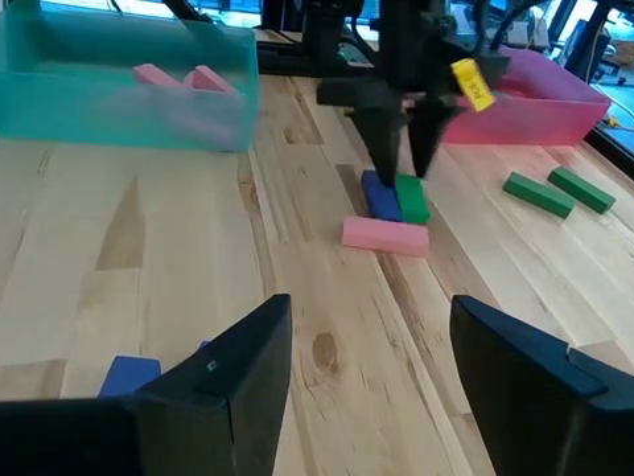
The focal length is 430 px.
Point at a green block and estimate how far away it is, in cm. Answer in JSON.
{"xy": [548, 198], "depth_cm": 46.1}
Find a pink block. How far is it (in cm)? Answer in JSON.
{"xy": [378, 236], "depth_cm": 36.2}
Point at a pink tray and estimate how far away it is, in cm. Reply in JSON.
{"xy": [548, 107], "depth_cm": 54.2}
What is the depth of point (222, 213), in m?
0.368
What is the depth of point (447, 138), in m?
0.537
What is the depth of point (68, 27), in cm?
47.9
